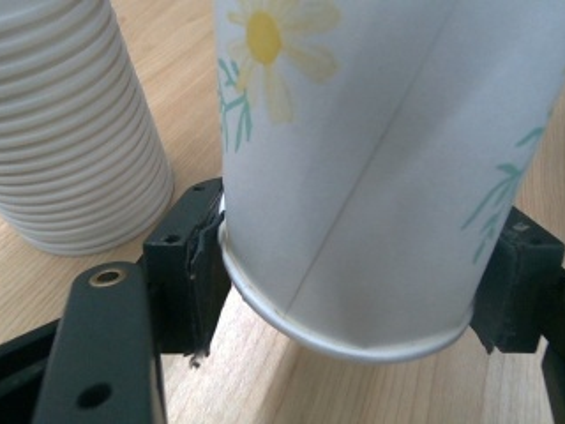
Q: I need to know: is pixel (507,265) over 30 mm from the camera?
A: Yes
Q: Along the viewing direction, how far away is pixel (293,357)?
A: 144 mm
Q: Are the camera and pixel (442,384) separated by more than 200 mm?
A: No
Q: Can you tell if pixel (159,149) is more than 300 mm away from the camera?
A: No
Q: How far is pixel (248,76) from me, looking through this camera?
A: 45 mm
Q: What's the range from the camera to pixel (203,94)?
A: 246 mm
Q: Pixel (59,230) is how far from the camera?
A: 159 mm
